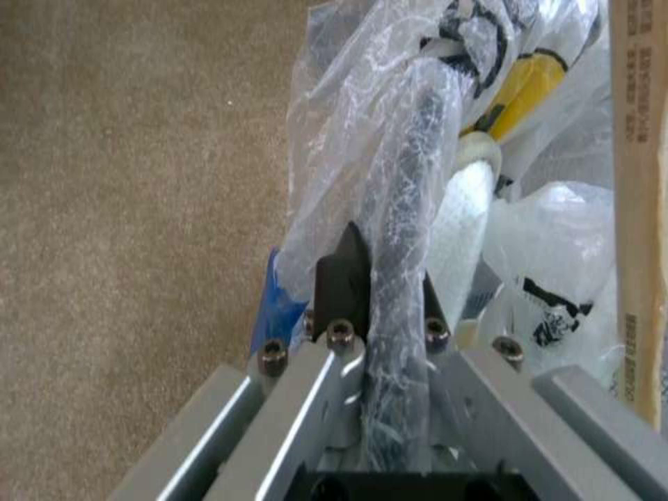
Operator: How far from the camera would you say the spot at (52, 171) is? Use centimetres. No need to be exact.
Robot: 39 centimetres
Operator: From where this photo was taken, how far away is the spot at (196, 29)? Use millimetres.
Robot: 505 millimetres
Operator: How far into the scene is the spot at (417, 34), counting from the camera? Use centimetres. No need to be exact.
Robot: 13 centimetres
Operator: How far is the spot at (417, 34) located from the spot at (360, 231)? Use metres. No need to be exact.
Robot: 0.06 metres
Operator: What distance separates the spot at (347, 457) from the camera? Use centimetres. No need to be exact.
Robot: 10 centimetres
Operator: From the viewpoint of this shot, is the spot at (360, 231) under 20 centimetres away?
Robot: yes
